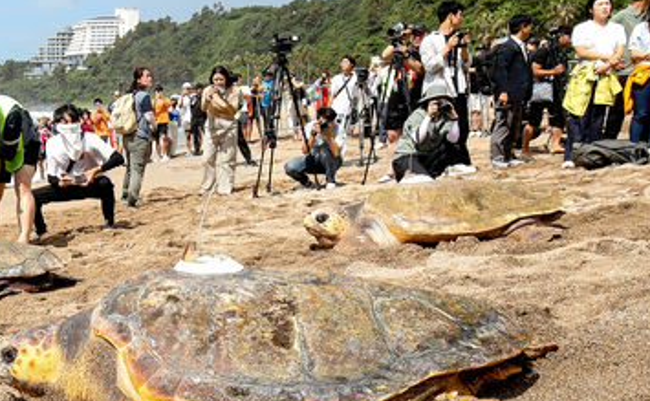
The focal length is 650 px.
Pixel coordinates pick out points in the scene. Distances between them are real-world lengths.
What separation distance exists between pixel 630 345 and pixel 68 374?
220 centimetres

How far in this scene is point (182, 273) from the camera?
8.80 ft

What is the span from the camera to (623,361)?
8.73ft

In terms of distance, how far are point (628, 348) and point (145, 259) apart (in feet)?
11.3

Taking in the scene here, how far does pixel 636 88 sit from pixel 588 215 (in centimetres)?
238

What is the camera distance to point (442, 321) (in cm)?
259

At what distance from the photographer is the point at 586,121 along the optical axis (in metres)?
7.57

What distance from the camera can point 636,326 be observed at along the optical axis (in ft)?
9.65

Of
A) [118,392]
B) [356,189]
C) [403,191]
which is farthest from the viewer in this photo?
[356,189]

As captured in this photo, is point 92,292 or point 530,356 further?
point 92,292

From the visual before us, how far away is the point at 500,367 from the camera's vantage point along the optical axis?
8.47ft

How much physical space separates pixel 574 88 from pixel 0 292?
6.11m

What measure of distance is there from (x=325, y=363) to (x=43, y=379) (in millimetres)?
1150

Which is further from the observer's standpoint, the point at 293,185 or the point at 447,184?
the point at 293,185

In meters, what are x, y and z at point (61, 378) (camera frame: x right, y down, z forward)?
(-1.07, 0.72, 2.49)

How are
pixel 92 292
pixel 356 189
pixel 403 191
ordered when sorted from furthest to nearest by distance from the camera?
pixel 356 189, pixel 403 191, pixel 92 292

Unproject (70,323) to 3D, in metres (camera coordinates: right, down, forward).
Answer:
(-1.09, 0.53, 2.63)

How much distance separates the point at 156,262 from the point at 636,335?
322 cm

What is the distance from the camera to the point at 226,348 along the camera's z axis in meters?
2.35

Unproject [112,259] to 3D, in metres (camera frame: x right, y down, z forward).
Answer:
(-1.76, 0.49, 5.17)

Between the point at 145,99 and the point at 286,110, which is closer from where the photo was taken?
the point at 145,99

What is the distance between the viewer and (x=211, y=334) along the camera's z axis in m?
2.38

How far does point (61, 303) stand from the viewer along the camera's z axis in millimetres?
3913
